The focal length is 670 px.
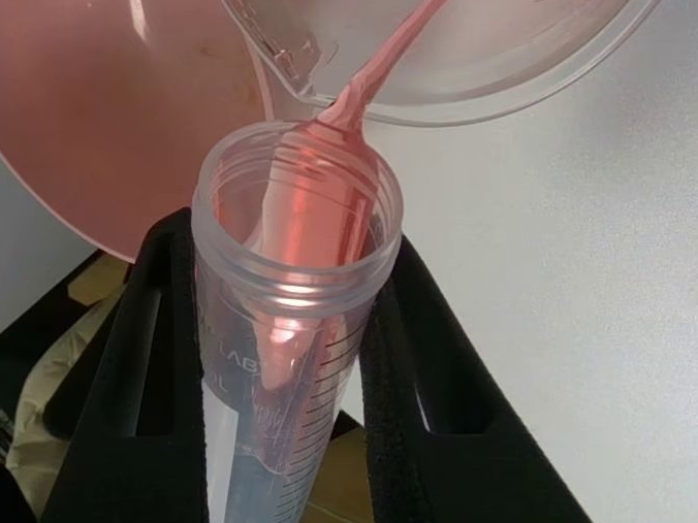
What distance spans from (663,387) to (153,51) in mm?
237

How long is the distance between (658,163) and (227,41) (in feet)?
0.498

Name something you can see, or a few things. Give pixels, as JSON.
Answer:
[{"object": "clear container", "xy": [494, 42]}]

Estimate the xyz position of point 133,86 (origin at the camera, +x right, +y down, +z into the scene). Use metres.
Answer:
(-0.092, -0.075, 0.273)

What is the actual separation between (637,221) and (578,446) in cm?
12.1

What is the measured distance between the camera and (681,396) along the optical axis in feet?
0.897

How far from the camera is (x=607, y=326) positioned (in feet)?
0.883

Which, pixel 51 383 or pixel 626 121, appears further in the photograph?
pixel 51 383

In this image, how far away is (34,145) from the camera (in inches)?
10.08

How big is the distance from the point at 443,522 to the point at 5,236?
56.5 centimetres

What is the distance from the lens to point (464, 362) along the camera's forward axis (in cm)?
9.2

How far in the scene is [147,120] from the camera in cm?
27.5

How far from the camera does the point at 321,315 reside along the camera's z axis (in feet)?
0.330

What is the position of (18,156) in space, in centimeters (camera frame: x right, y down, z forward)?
(-13.5, -4.3, 25.2)

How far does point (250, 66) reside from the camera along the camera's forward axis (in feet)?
0.838

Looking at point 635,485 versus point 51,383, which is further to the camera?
point 51,383

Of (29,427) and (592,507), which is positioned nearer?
(592,507)

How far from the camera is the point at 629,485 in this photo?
315 millimetres
